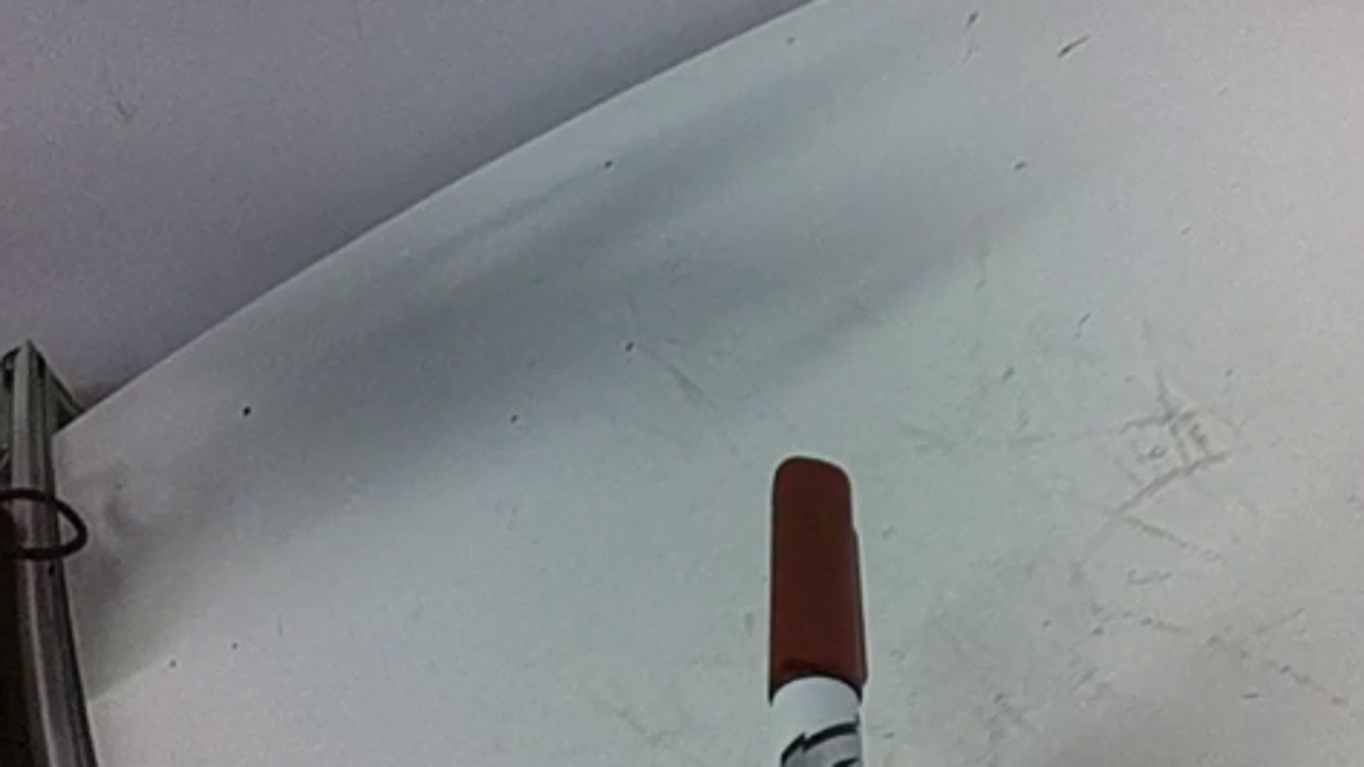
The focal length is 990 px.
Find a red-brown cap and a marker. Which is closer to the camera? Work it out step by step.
Red-brown cap: pixel (814, 526), depth ≈ 13.0 cm
Marker: pixel (820, 664), depth ≈ 10.7 cm
Comparison: 10.7 < 13.0
Closer: marker
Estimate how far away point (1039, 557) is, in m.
0.271
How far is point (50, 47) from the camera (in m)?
0.329
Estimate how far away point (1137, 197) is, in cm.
37.9
